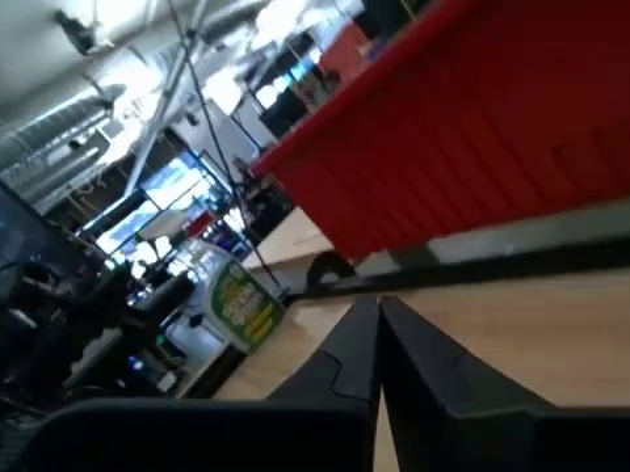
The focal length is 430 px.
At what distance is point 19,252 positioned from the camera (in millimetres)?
1189

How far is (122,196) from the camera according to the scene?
622.1 cm

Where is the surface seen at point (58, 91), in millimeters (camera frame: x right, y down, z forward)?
(-3084, -1746, 5303)

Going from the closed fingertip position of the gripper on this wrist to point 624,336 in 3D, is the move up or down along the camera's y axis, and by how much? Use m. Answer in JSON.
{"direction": "down", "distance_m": 0.048}

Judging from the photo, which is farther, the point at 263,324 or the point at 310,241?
the point at 310,241

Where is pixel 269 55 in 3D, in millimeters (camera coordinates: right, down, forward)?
(-644, -2597, 6210)

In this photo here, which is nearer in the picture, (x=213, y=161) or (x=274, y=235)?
(x=274, y=235)

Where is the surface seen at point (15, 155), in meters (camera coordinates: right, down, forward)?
(-3.465, -0.933, 5.115)

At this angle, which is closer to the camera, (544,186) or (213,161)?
(544,186)

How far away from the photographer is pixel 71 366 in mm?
573

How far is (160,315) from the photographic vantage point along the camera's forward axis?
119.9cm

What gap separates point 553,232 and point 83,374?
1.061 metres

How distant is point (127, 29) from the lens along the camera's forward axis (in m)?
5.249

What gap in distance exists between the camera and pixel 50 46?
4.798m

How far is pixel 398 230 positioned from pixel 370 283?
109 millimetres

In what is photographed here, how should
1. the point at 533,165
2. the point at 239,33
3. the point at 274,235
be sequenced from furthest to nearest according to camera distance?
the point at 239,33
the point at 274,235
the point at 533,165

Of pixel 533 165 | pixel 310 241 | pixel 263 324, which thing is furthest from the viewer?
pixel 310 241

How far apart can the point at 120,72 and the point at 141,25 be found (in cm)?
69.2

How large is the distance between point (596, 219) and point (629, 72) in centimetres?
14.7

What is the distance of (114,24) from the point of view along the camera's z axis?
5026 mm

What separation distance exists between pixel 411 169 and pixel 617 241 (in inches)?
7.85

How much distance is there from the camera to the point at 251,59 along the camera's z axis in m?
6.249

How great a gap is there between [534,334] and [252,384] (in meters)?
0.443

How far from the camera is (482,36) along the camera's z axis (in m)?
0.306

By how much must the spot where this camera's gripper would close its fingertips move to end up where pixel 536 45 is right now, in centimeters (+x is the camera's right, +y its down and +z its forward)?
(13.8, -15.3, 18.1)

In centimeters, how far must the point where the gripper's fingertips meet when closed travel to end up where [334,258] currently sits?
65.8

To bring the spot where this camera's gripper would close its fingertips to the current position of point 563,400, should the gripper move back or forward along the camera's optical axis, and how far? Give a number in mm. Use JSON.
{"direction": "forward", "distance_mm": 161}
